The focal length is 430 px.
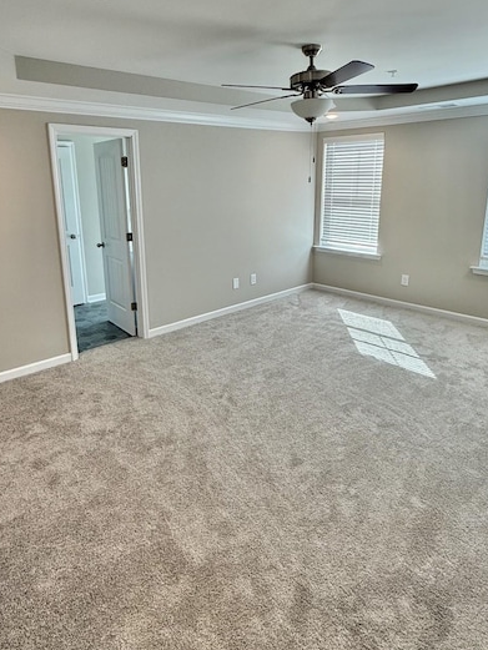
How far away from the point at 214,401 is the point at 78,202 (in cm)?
358

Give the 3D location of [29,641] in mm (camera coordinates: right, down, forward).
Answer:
(-798, 1151, 1692)

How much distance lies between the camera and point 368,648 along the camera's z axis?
1.73 m

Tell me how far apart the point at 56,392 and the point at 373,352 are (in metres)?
2.83

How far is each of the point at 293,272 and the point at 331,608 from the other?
4683 mm

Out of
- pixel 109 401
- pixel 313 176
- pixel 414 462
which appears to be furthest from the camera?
pixel 313 176

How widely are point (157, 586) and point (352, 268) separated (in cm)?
483

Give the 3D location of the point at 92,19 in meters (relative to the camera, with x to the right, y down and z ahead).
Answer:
(-0.81, -1.64, 2.12)

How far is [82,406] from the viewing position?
10.7 ft

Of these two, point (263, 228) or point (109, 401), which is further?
point (263, 228)

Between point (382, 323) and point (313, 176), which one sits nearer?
point (382, 323)

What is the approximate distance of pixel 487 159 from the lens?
4486 millimetres

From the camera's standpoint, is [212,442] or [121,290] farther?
[121,290]

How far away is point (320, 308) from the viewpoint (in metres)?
5.52

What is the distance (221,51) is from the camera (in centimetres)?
277

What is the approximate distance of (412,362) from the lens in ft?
13.2

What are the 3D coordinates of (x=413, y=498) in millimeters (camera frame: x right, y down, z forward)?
(878, 885, 2441)

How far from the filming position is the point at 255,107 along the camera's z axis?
447 cm

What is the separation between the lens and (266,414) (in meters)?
3.18

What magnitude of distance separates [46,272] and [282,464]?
8.29ft

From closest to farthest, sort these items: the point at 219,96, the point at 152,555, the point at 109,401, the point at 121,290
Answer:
the point at 152,555 < the point at 109,401 < the point at 219,96 < the point at 121,290

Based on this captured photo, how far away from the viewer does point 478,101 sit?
4.19 metres

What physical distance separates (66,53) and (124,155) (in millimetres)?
1329
